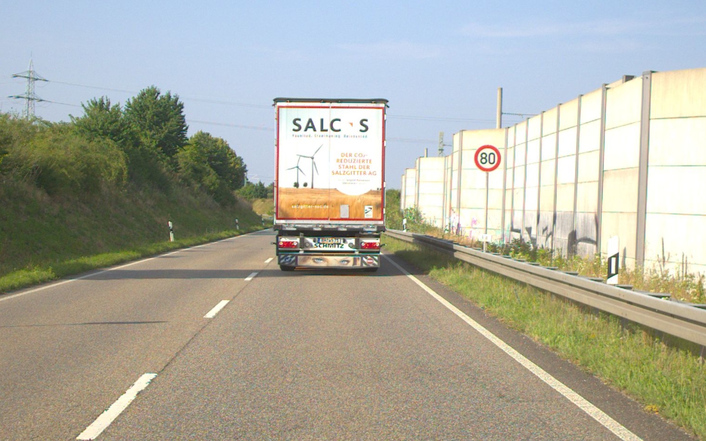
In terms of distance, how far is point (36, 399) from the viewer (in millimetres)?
12831

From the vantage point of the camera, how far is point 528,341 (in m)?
18.8

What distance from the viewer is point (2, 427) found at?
1108 centimetres

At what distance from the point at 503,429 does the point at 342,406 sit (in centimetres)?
171

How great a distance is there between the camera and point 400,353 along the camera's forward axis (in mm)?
17227

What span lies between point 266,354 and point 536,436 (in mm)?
6439

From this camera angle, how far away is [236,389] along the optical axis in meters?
13.7

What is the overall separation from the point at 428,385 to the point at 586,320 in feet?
23.3

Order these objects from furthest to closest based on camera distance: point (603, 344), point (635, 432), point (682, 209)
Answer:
1. point (682, 209)
2. point (603, 344)
3. point (635, 432)

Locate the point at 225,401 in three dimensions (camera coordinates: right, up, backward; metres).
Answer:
(-1.02, -1.43, -12.89)

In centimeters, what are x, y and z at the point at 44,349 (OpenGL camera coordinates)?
(-327, -136, -1707)

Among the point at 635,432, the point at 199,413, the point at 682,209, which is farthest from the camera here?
the point at 682,209

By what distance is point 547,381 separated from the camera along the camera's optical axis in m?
14.5

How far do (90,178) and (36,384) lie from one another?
5899cm

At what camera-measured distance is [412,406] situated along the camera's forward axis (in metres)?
12.6

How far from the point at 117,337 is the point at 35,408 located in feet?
21.4

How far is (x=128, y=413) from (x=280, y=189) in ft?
79.4

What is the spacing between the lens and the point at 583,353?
53.9 ft

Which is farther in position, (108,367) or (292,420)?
(108,367)

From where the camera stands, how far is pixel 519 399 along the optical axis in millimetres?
13130

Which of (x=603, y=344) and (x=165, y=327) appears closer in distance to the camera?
(x=603, y=344)

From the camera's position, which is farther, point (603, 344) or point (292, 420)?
point (603, 344)

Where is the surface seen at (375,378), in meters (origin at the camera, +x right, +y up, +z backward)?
(0.20, -1.41, -14.49)
